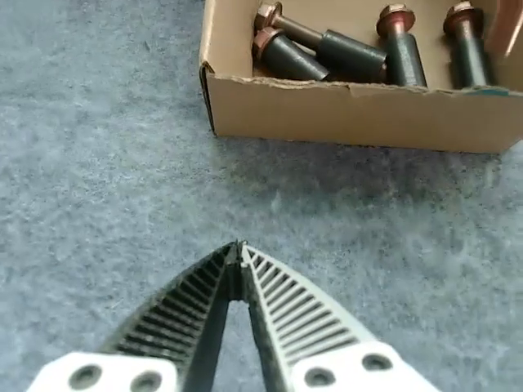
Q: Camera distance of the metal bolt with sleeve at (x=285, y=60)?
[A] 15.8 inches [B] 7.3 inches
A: B
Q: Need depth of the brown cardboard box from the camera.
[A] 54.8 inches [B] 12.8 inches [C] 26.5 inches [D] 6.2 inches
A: D
